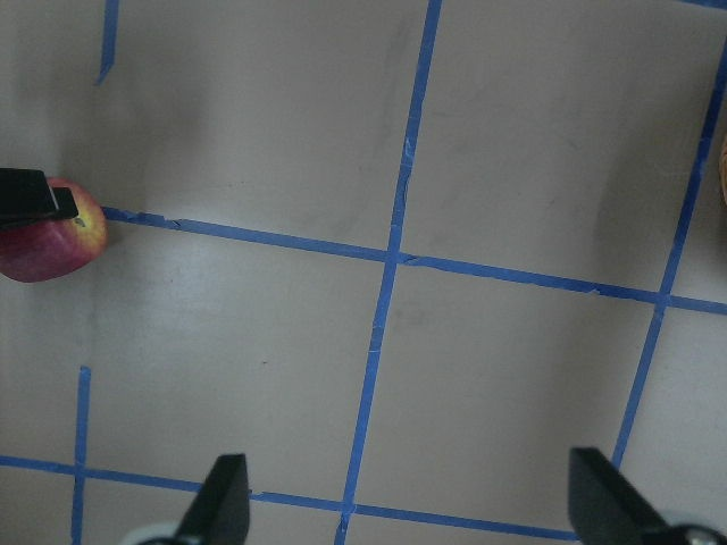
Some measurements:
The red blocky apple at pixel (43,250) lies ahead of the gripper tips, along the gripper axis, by 8.5 in.
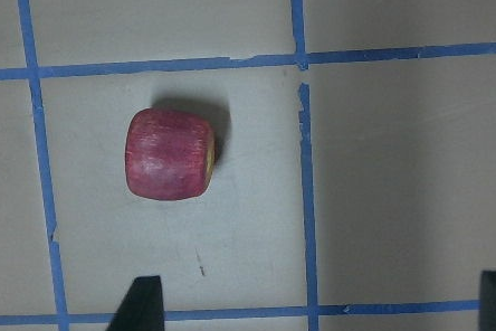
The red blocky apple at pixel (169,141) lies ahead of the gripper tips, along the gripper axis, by 9.7 in.
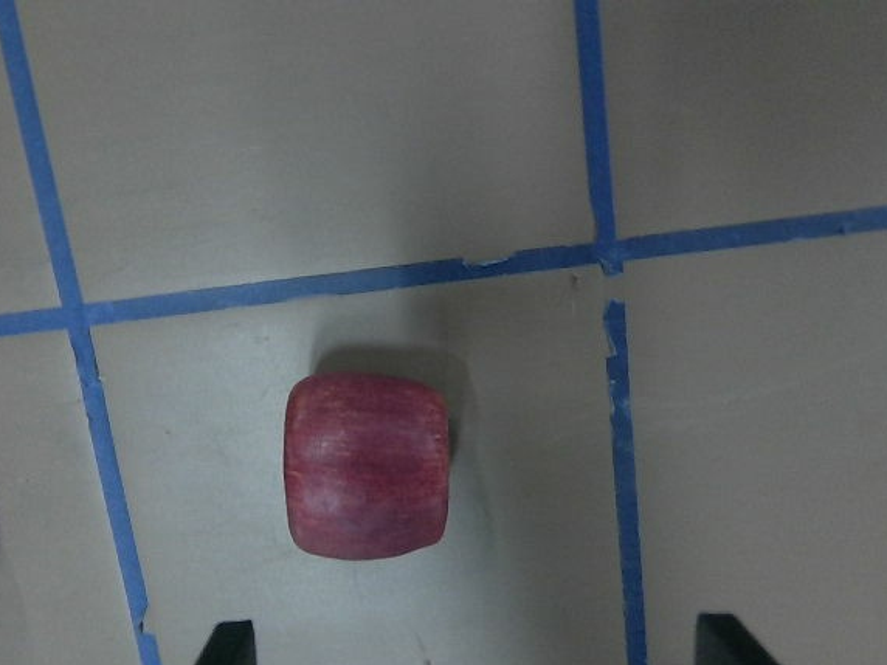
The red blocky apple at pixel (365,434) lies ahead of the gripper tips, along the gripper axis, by 4.5 in.
